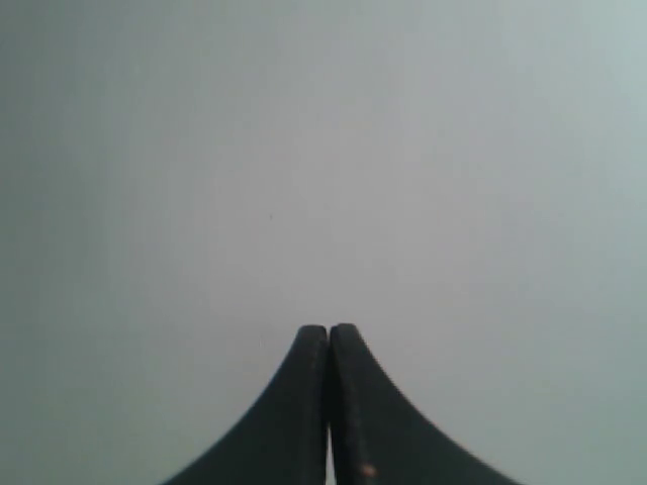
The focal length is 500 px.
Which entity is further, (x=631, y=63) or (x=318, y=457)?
(x=631, y=63)

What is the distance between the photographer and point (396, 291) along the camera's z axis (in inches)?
13.09

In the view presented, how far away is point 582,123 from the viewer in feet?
1.11

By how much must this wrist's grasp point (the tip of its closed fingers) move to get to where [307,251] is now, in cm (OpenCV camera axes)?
(-1.1, -1.5, 21.0)

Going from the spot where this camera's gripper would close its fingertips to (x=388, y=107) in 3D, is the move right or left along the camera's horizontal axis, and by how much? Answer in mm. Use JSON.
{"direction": "right", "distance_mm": 43}

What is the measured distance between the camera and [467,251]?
0.34 meters

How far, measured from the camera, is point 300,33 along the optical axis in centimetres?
33.7

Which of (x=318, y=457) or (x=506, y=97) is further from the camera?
(x=506, y=97)

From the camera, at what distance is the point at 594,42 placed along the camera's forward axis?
0.34m

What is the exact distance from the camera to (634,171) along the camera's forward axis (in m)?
0.34

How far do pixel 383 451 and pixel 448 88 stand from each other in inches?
11.98

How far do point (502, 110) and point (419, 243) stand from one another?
0.346 feet

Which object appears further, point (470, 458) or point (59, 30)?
point (59, 30)

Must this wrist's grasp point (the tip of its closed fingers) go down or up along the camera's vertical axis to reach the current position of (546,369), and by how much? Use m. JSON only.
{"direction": "down", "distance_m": 0.064}

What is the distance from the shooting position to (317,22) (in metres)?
0.34

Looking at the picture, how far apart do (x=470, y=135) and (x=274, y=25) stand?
0.15 meters

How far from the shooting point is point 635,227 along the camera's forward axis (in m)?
0.33

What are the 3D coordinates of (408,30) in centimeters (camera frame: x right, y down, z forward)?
(5.9, -13.0, 33.9)

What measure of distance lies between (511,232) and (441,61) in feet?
0.41

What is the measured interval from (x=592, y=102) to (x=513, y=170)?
7.1 centimetres

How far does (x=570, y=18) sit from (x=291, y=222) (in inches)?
9.30

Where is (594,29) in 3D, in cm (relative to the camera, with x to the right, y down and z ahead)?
(18.6, -13.1, 34.3)

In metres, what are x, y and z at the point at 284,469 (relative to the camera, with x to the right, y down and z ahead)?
(-0.005, 0.031, 0.063)

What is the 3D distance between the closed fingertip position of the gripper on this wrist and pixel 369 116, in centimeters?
24.0

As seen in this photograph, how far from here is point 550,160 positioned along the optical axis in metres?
0.34
